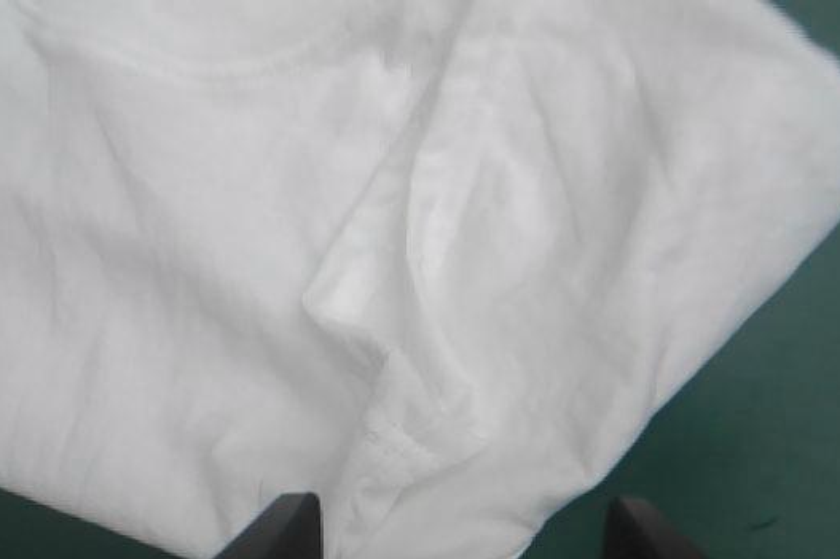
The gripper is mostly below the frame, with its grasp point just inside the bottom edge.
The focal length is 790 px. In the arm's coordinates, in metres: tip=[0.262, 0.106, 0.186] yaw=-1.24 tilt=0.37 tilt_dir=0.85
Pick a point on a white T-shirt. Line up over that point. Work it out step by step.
White T-shirt: at (392, 258)
Going straight down, the gripper lands at: (527, 439)
Gap right in the image: about -0.040 m
Gap up in the image: about 0.053 m
Image right, in the arm's axes = (cos(yaw), sin(yaw)) = (cos(-1.24), sin(-1.24)) = (0.325, -0.946)
Image up, in the arm's axes = (-sin(yaw), cos(yaw)) = (0.946, 0.325)
Move = gap right * image right + gap up * image up = -0.040 * (0.325, -0.946) + 0.053 * (0.946, 0.325) = (0.037, 0.055) m
Goal = tip + move = (0.262, 0.106) + (0.037, 0.055) = (0.299, 0.161) m
Distance to move = sqrt(0.037^2 + 0.055^2) = 0.066 m
Lined up before the move (within 0.02 m)? 0.066 >= 0.02, so no
